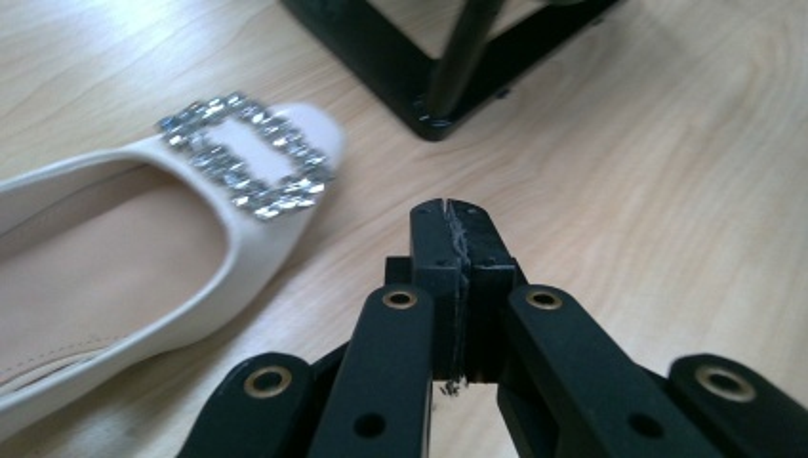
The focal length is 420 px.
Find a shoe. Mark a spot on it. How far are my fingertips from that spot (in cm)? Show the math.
Where the fingertips would meet: at (441, 236), depth ≈ 11.2 cm
Shoe: at (153, 226), depth ≈ 16.7 cm
Forward = object depth - fingertip depth = 16.7 - 11.2 = 5.5 cm
Right of the fingertips ≈ -11.2 cm
Down from the fingertips ≈ -0.3 cm
Straight-line distance = sqrt(forward^2 + right^2 + down^2) = sqrt(5.5^2 + (-11.2)^2 + (-0.3)^2) = 12.5 cm
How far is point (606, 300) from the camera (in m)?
0.21
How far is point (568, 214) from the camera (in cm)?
22.6
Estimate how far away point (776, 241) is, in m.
0.26
